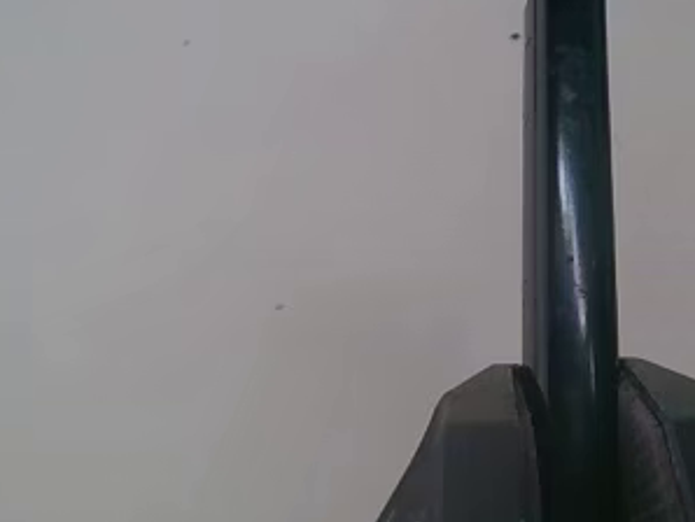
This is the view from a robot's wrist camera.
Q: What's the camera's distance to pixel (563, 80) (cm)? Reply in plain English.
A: Depth: 10.8 cm.
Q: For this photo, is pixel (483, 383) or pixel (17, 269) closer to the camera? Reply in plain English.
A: Closer: pixel (483, 383)
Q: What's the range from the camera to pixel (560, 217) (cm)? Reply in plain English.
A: Roughly 10.1 cm from the viewpoint.
